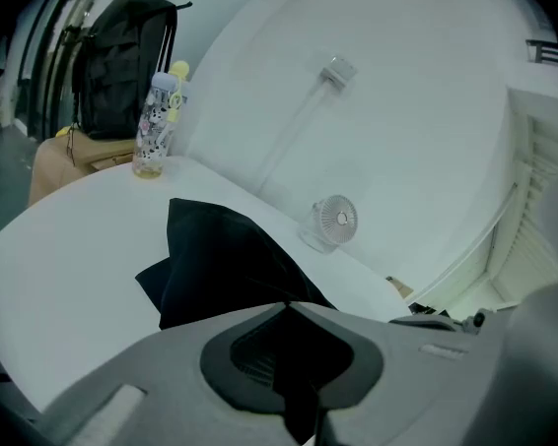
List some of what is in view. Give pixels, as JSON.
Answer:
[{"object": "cloth", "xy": [223, 265]}]

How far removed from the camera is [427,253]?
2.593ft

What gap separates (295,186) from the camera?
21.52 inches

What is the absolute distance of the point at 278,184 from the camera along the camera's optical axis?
0.543 metres

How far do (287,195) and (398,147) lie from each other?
49.1cm

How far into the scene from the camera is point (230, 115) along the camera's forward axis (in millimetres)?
413

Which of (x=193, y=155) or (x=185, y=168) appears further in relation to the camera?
(x=193, y=155)

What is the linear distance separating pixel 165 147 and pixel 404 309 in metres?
1.028

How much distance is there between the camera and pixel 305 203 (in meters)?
0.580

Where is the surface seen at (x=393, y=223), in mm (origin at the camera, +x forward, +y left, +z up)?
(636, -582, 6)

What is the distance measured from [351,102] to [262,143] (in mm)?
331

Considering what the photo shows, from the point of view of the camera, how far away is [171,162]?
0.374 meters

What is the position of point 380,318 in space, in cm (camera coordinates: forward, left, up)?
(34.3, -30.4, -29.0)

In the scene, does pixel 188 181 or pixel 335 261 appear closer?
pixel 188 181

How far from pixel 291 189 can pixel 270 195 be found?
8.2 centimetres

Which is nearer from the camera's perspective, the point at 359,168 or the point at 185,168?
the point at 185,168

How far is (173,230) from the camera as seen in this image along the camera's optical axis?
0.161 metres

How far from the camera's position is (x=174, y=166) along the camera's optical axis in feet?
1.203
